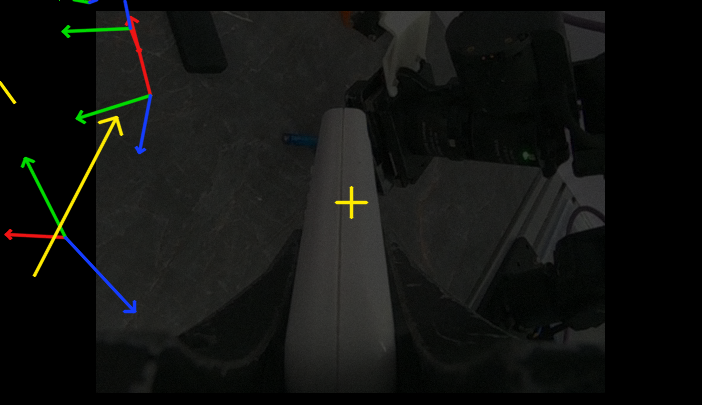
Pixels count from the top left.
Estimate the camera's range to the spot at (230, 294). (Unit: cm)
38.5cm
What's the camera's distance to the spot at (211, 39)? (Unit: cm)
44.2cm
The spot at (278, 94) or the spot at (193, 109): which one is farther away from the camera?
The spot at (278, 94)
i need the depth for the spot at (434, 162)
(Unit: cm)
61.1cm
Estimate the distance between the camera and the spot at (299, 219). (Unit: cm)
45.0cm
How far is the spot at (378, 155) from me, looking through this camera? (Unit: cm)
42.3cm
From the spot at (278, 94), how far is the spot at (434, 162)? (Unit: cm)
21.9cm
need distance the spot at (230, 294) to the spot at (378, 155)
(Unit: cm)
16.0cm
